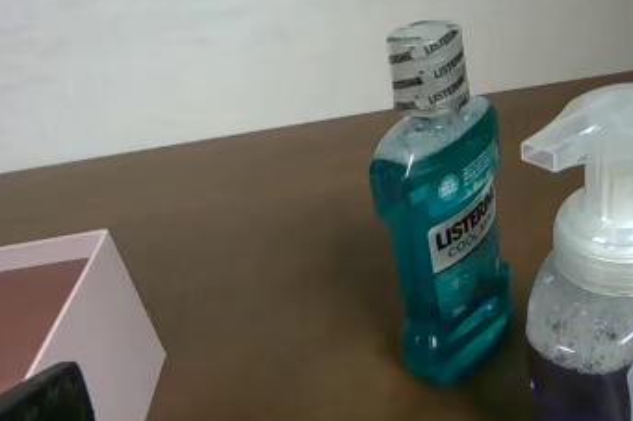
**Question:** Measure the gap from the fingertips to the purple pump bottle seen at (613, 344). In millimeters, please. Number only.
**Answer:** 120

**Question:** From the wrist camera view, is the teal mouthwash bottle seen at (439, 214) on the gripper's left side? Return a boolean.
**Answer:** false

**Question:** Along the approach direction, how far is the teal mouthwash bottle seen at (439, 214) past the fingertips in millimeters? Number only.
**Answer:** 158

